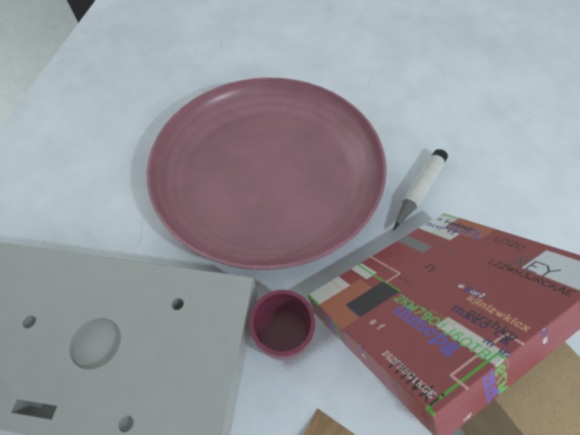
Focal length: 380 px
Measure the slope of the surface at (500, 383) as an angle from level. 50 deg.
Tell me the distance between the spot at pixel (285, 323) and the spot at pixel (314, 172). 6.2 inches.
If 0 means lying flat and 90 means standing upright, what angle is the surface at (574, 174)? 0 deg.
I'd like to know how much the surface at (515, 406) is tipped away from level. 0 deg.
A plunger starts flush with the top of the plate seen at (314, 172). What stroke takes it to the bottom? 1.0 inches.
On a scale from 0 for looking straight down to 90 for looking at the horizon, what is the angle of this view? 30 deg.
